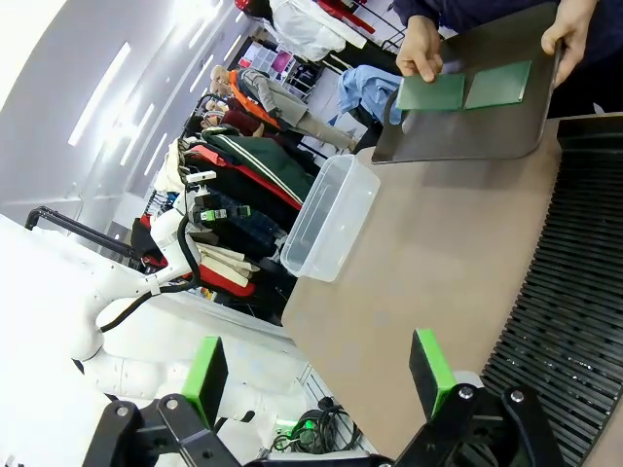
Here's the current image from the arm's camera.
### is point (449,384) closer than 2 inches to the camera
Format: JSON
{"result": false}

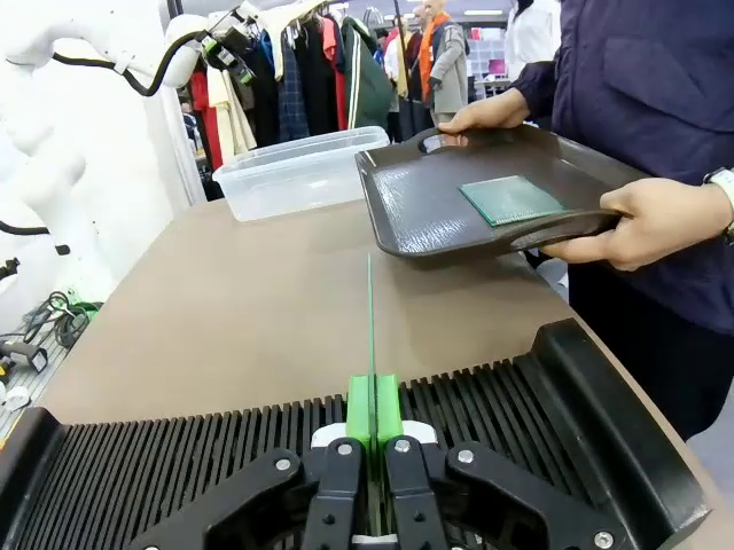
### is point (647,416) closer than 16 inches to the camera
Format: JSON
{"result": true}

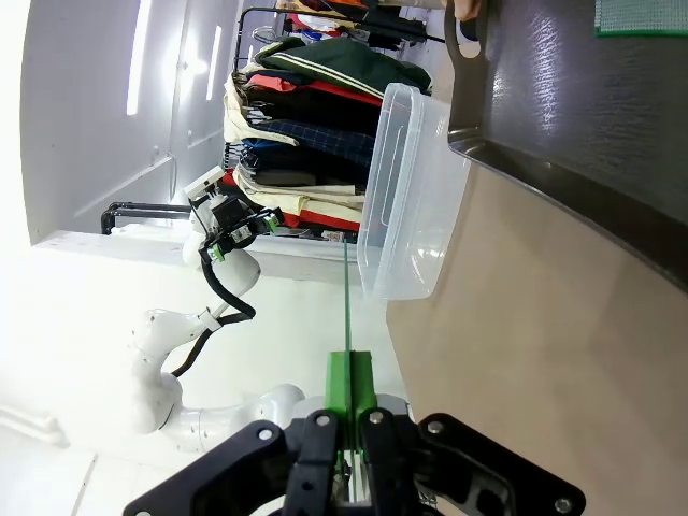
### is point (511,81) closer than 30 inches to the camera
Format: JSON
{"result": true}

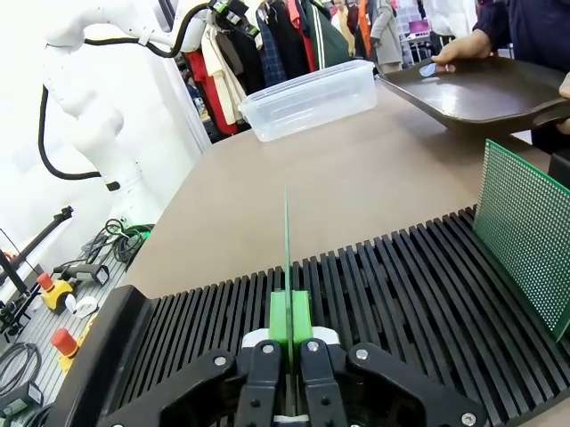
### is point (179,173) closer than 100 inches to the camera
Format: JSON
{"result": true}

